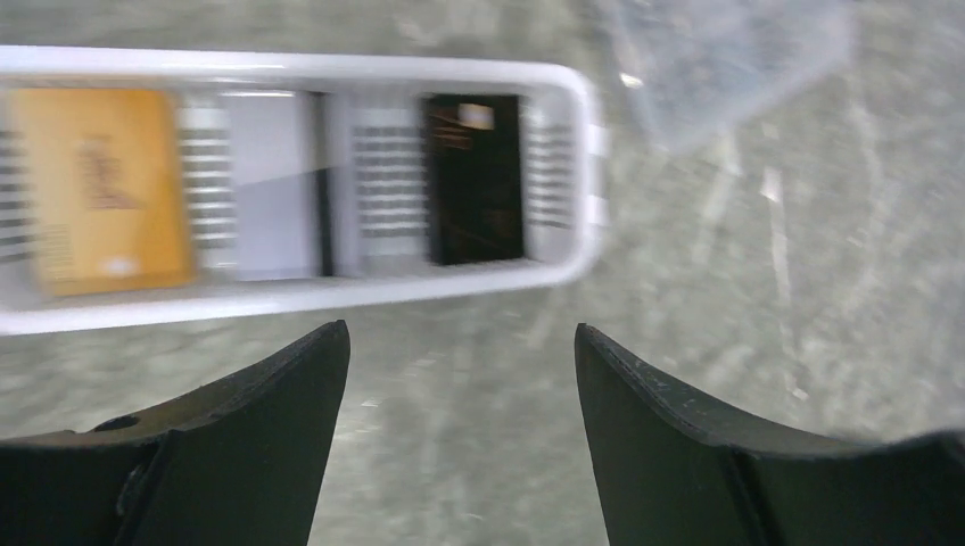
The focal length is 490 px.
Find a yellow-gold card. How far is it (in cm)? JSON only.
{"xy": [101, 173], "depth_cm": 20.8}
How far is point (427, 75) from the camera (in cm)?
21.8
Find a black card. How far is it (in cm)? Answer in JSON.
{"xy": [473, 171], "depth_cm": 25.1}
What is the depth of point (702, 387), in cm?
34.6
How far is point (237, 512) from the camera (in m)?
0.081
